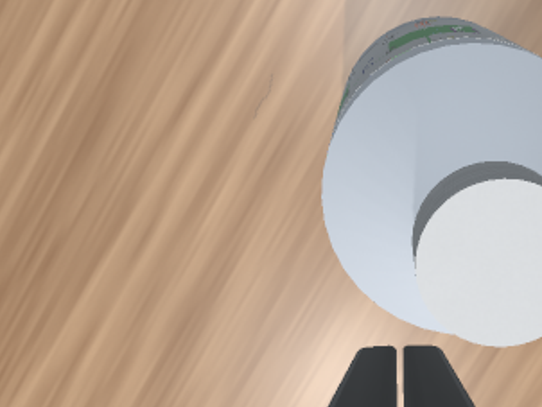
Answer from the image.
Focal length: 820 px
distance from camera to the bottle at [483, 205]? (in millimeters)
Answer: Approximately 134 millimetres.
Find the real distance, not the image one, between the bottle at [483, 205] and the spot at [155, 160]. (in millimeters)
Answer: Looks like 176 millimetres.
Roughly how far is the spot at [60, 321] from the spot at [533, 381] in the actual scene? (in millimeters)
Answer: Somewhere around 172 millimetres.
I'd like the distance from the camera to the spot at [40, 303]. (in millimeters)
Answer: 313 millimetres, roughly.
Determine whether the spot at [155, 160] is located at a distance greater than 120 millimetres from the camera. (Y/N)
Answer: Y
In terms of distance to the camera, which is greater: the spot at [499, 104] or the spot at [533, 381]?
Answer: It would be the spot at [533, 381].
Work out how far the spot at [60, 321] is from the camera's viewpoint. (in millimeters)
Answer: 314 millimetres from the camera.
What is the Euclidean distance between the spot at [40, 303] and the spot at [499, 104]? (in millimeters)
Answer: approx 206 millimetres
